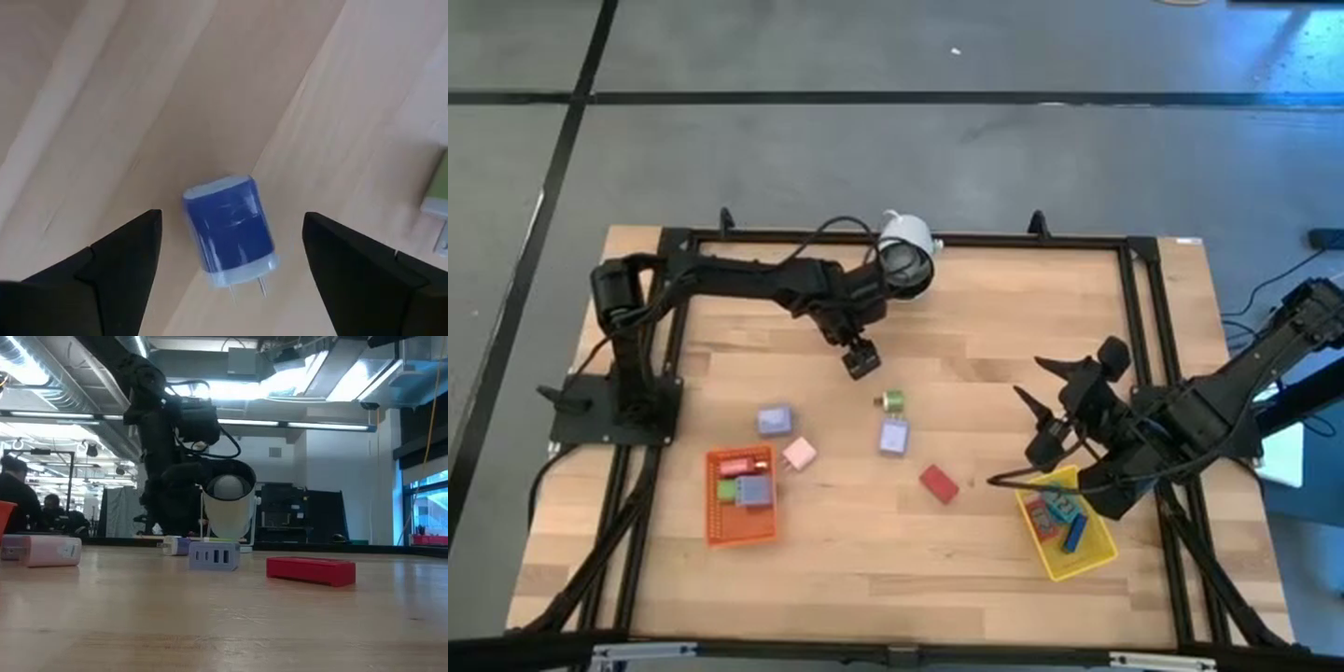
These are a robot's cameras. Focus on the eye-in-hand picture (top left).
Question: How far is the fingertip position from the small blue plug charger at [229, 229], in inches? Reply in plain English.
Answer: From the fingertips, the distance to the small blue plug charger at [229, 229] comes to 0.2 inches.

